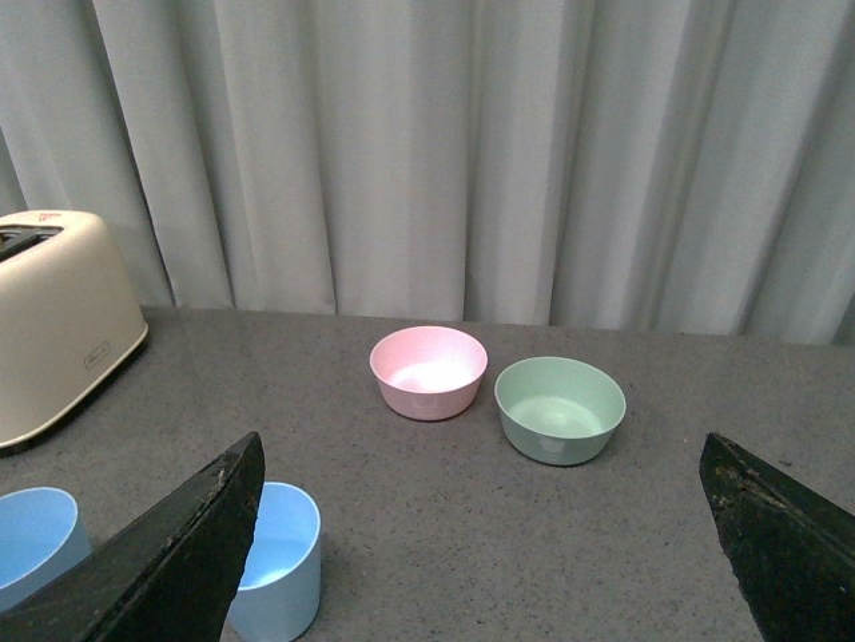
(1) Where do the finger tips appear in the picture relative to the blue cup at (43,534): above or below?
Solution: Above
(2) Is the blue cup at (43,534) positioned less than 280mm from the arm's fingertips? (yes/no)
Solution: No
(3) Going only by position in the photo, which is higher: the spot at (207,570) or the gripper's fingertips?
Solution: The gripper's fingertips
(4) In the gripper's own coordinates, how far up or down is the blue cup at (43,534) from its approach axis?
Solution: 229mm down
